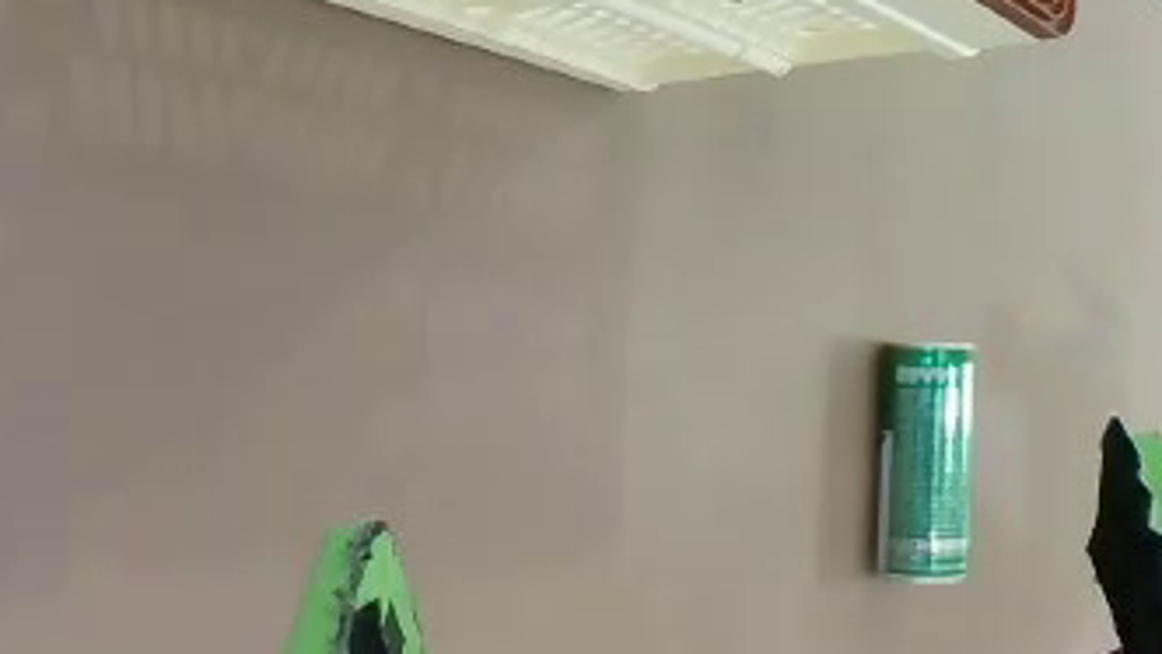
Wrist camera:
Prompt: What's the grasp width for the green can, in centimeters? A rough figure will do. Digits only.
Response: 5

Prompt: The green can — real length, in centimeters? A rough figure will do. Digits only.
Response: 13

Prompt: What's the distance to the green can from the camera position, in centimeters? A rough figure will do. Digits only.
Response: 66

